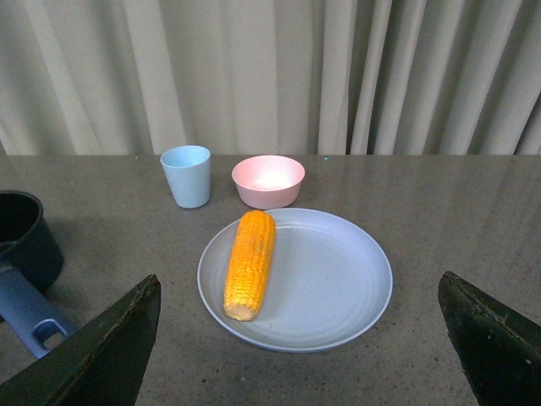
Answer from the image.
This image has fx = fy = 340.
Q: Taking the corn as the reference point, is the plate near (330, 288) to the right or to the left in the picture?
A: Right
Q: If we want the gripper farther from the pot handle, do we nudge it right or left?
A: Right
